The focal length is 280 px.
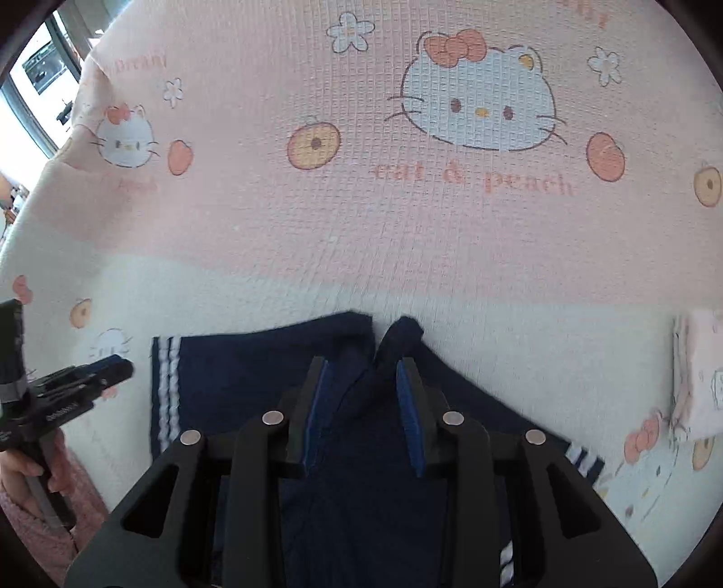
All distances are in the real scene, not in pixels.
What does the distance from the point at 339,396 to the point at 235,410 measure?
2.90 inches

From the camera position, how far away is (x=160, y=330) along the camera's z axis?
207mm

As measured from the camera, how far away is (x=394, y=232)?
210 mm

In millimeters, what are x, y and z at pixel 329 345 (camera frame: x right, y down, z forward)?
(-19, 28, 169)

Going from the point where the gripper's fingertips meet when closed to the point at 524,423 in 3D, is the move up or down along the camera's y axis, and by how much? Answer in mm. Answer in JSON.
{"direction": "down", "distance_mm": 37}

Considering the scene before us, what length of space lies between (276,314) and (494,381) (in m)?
0.154

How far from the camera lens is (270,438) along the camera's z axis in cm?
7.0

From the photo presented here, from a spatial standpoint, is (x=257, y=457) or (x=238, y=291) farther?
(x=238, y=291)

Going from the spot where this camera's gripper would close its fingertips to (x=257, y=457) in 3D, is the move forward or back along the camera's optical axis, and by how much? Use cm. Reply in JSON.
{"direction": "back", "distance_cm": 6.8}

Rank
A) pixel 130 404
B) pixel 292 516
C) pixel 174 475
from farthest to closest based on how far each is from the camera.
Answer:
1. pixel 130 404
2. pixel 292 516
3. pixel 174 475

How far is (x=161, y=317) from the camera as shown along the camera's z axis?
0.700 feet

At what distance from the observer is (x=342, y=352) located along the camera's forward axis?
164mm

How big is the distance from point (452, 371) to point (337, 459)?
0.277 feet

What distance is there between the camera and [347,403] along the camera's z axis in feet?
0.484

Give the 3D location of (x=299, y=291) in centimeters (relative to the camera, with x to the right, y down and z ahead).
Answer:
(-4.4, -0.6, 20.1)

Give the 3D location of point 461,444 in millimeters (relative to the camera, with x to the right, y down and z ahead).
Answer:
(28, 39, 65)

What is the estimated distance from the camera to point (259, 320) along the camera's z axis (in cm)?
19.5

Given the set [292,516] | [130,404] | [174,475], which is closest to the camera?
[174,475]

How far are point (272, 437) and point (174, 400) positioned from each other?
0.543ft

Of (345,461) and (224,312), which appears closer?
(345,461)

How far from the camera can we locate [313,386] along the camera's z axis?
9.3cm

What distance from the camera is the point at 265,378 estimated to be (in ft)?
0.552

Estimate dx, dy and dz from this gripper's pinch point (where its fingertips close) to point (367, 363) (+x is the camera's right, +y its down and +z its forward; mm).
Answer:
(3, -1, 27)

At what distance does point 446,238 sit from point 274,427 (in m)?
0.177

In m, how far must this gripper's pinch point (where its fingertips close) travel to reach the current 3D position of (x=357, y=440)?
0.044

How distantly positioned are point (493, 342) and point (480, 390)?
33 millimetres
